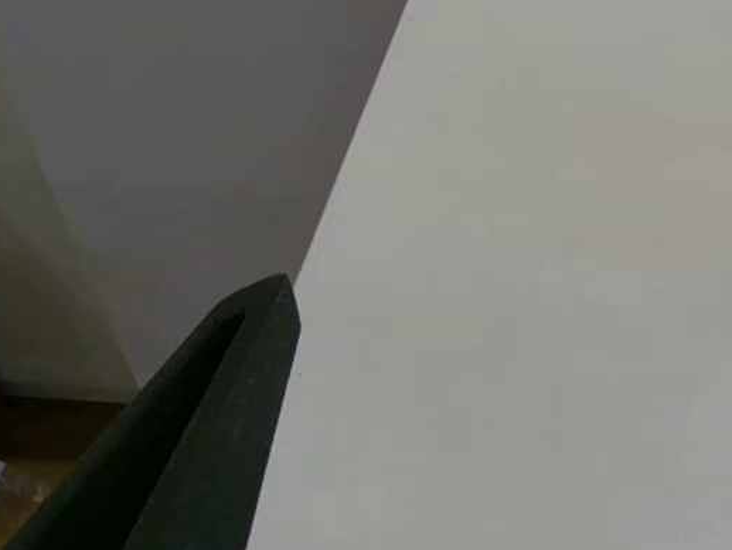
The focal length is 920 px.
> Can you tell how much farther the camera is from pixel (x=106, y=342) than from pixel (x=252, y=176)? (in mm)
approx. 249 mm
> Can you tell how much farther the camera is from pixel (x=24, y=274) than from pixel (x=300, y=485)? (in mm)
approx. 761 mm
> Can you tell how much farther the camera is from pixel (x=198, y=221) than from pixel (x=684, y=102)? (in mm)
approx. 460 mm
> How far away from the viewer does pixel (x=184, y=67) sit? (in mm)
approx. 842 mm
